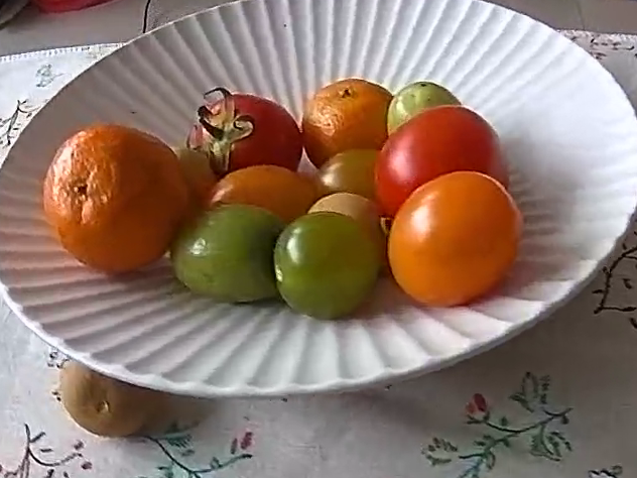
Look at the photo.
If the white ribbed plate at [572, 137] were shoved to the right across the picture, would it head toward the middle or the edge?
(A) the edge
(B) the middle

(A)

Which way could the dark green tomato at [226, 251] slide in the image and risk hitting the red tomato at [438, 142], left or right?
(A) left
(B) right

(B)

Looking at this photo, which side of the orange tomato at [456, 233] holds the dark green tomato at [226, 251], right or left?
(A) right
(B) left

(B)

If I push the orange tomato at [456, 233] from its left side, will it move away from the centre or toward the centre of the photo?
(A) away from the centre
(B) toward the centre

(A)

